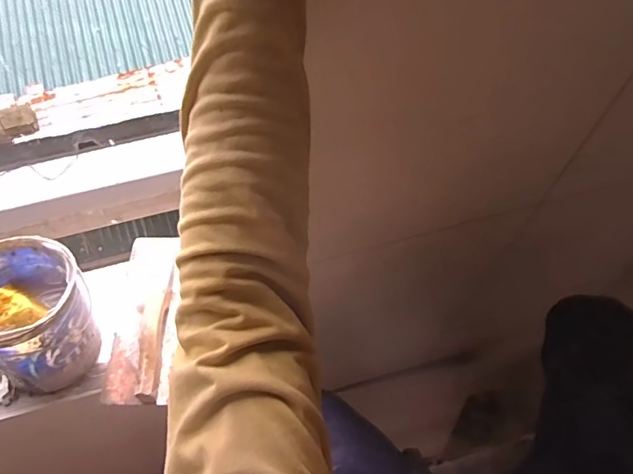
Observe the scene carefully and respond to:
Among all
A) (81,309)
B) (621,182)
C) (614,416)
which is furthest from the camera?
(621,182)

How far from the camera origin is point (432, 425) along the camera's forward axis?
146.2 centimetres

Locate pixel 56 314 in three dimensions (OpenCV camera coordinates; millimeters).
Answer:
(-348, 104, 634)

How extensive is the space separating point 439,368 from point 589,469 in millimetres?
801

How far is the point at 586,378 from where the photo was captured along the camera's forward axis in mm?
636

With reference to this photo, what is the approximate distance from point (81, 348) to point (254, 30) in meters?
0.651

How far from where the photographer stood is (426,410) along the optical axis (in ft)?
4.700

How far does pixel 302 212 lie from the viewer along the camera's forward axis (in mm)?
299

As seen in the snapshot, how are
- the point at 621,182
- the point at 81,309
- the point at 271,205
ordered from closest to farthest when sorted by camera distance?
the point at 271,205, the point at 81,309, the point at 621,182

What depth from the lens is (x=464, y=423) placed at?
5.513ft

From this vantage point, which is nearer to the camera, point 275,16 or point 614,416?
point 275,16

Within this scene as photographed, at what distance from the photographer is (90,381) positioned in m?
0.780

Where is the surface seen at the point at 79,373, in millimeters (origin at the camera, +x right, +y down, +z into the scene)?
(-378, 218, 757)

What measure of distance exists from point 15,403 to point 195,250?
26.35 inches

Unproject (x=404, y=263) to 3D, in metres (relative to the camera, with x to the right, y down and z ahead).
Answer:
(0.217, 0.066, 1.309)

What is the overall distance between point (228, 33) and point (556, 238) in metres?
1.175

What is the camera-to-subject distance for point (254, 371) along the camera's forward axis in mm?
259

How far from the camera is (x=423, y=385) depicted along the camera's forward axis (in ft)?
4.642

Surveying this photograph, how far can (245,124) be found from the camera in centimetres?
26.2

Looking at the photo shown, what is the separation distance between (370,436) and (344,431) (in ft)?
0.177

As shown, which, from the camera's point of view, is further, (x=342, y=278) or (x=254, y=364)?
(x=342, y=278)

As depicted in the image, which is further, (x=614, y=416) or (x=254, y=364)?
(x=614, y=416)

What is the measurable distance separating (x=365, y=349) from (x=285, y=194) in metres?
1.159
